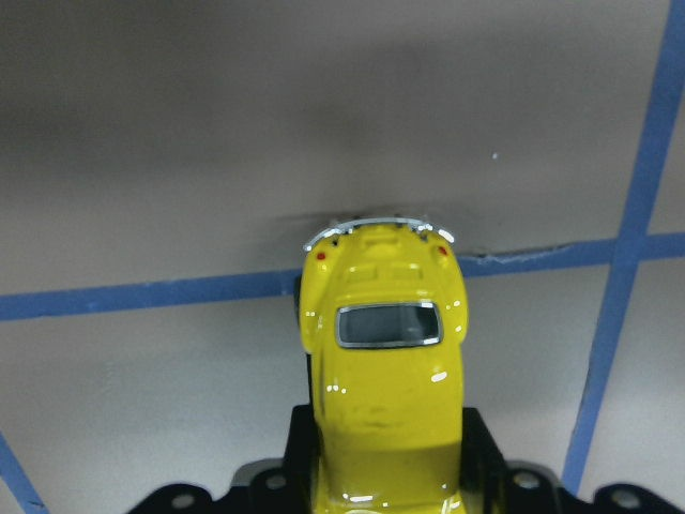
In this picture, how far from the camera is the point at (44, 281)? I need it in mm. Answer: The camera is separated from the point at (44, 281) by 165 mm.
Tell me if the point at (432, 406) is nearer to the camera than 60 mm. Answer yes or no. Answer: No.
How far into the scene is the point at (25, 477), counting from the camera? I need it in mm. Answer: Along the camera's viewing axis, the point at (25, 477) is 207 mm out.
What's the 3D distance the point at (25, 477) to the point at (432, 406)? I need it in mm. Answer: The direct distance between the point at (25, 477) and the point at (432, 406) works out to 185 mm.
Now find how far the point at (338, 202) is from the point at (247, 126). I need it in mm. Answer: Straight-line distance, the point at (247, 126) to the point at (338, 202): 36 mm.
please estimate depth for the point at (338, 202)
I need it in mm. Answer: From where the picture was taken, the point at (338, 202) is about 158 mm away.
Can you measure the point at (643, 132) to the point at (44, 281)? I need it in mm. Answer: The real-world distance between the point at (643, 132) and the point at (44, 281) is approximately 200 mm.
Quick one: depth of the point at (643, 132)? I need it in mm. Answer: Judging by eye, the point at (643, 132) is 154 mm from the camera.
